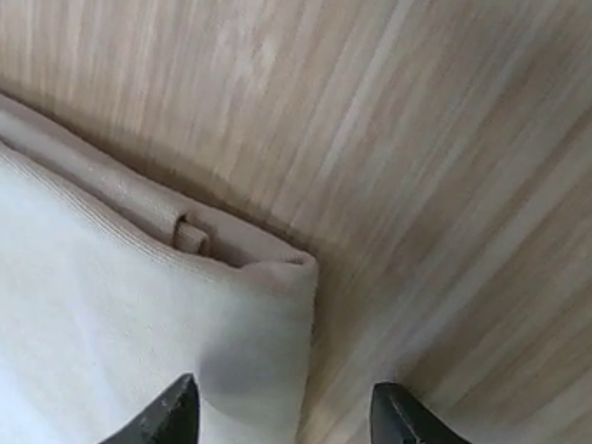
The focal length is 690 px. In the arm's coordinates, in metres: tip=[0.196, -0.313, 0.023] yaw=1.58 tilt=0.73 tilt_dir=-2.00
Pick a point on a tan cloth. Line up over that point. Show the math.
Tan cloth: pixel (51, 282)
Going straight down, the gripper lands at: (303, 387)
Gap right in the image ≈ -0.075 m
Gap up in the image ≈ 0.005 m
Image right, in the arm's axes = (cos(yaw), sin(yaw)) = (cos(1.58), sin(1.58)) = (-0.009, 1.000)
Image up, in the arm's axes = (-sin(yaw), cos(yaw)) = (-1.000, -0.009)
Move = gap right · image right + gap up · image up = -0.075 · (-0.009, 1.000) + 0.005 · (-1.000, -0.009) = (-0.004, -0.075) m
Goal = tip + move = (0.196, -0.313) + (-0.004, -0.075) = (0.192, -0.388) m
Distance to move = √((-0.004)² + (-0.075)²) = 0.075 m
Lined up to begin with (within 0.02 m)? 0.075 ≥ 0.02, so no
